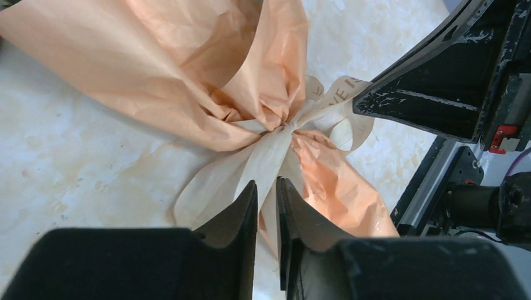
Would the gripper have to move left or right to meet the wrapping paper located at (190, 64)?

left

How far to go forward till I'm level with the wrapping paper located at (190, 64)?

about 9.4 cm

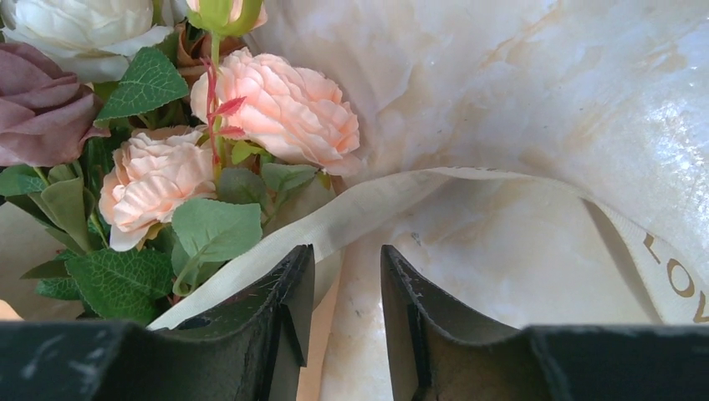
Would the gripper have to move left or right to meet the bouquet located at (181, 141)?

left

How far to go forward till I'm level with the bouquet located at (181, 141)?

about 3.6 cm

